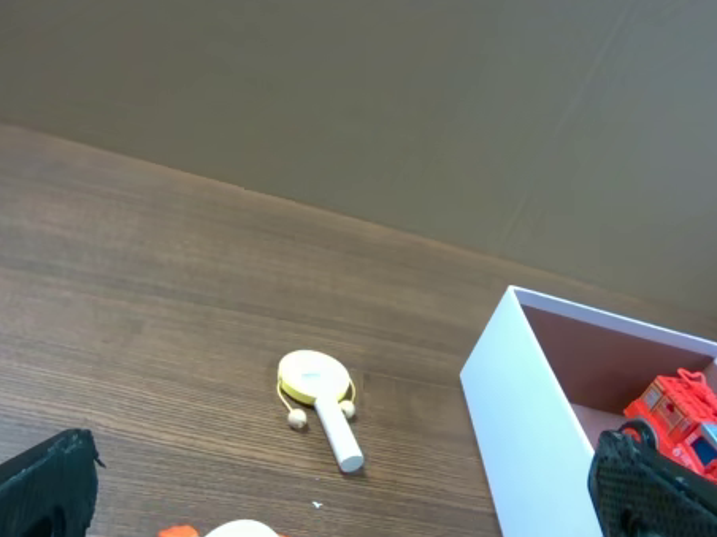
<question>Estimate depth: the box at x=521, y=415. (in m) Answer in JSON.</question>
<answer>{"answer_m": 0.307}</answer>
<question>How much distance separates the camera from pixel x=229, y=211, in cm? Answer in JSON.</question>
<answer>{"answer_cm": 53.2}</answer>
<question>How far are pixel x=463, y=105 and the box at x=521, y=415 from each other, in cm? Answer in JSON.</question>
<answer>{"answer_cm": 36.3}</answer>
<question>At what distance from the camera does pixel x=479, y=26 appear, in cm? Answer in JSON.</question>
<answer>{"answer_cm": 51.8}</answer>
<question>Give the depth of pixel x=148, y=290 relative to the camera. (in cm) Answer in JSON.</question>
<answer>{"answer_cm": 38.5}</answer>
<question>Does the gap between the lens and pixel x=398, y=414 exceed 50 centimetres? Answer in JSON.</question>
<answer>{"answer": false}</answer>
